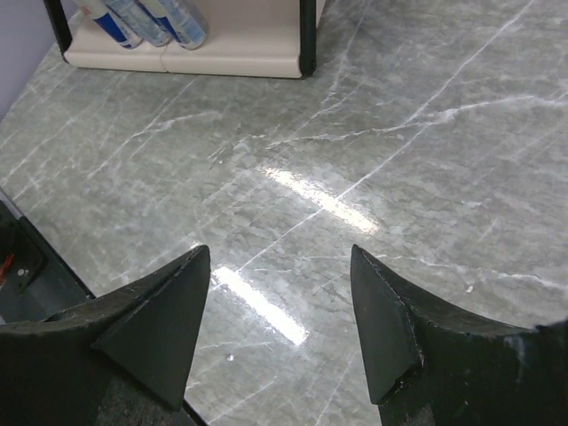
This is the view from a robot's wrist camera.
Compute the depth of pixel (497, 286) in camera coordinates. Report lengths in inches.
12.7 in
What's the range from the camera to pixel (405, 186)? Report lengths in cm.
37.6 cm
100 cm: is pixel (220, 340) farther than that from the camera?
no
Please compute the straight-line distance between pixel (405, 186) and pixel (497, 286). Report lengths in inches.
5.1 in
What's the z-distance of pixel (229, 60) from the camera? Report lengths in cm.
47.9 cm
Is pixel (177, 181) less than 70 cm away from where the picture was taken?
yes
